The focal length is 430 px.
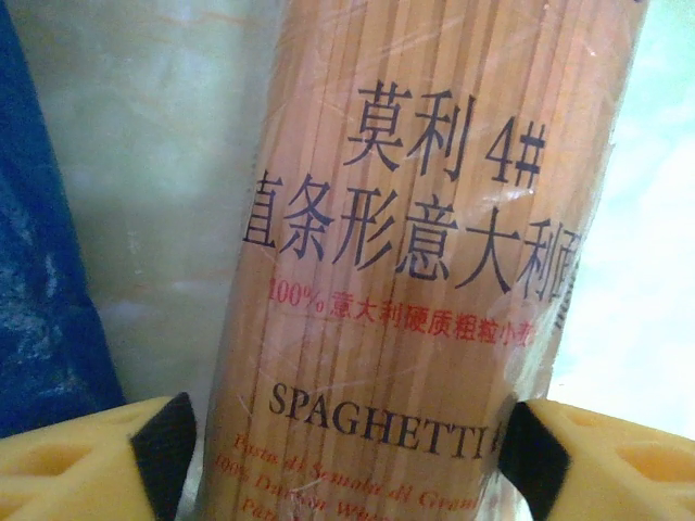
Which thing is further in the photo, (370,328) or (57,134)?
(57,134)

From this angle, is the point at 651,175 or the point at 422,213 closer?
the point at 422,213

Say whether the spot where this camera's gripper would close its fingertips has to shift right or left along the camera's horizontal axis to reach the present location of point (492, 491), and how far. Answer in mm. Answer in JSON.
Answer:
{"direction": "right", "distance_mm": 27}

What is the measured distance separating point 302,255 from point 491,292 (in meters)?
0.033

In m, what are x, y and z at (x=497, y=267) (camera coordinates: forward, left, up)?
(0.073, -0.026, -0.001)

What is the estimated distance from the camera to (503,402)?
7.7 cm

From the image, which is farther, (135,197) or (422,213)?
(135,197)

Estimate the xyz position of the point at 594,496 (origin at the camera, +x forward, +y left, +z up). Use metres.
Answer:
(0.062, -0.036, -0.035)

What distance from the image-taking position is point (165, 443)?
79mm

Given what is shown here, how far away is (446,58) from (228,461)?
0.271 feet

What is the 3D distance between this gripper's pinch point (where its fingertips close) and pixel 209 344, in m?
0.036

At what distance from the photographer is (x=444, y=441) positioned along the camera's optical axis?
0.074 meters

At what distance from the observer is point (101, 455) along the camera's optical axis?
0.211 feet

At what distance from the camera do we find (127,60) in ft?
0.315

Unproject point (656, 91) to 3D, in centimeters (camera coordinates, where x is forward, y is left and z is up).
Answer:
(10.8, -7.9, 4.3)

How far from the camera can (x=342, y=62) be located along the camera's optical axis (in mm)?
73

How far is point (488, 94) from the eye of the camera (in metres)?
0.071

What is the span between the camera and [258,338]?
7.7 centimetres

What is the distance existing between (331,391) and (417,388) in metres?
0.015

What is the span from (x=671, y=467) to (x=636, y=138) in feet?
0.264

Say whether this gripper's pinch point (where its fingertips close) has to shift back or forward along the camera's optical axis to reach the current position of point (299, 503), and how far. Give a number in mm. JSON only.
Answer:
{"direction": "back", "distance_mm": 19}

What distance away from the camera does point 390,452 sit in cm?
7.4

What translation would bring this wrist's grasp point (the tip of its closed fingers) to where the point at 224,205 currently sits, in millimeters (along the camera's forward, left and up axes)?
(5, 30, 43)

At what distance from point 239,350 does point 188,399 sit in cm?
2.1

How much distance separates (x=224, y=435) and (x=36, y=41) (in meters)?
0.095
